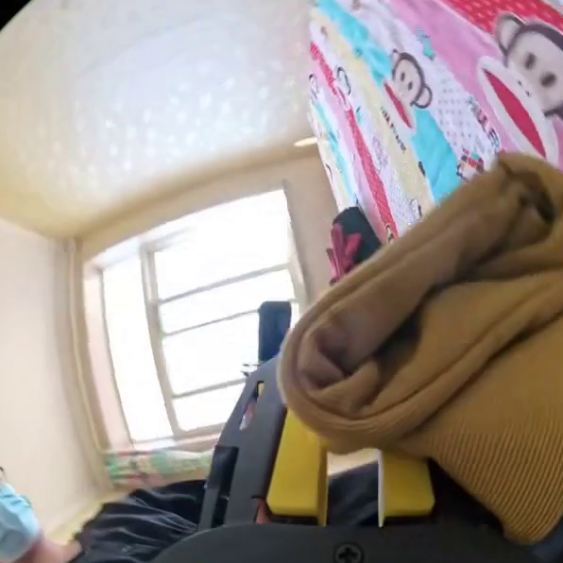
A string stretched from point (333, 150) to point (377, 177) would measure 0.6 metres.
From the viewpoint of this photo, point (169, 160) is 1.6 metres away.
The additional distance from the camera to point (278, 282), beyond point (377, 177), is 1.2 metres.
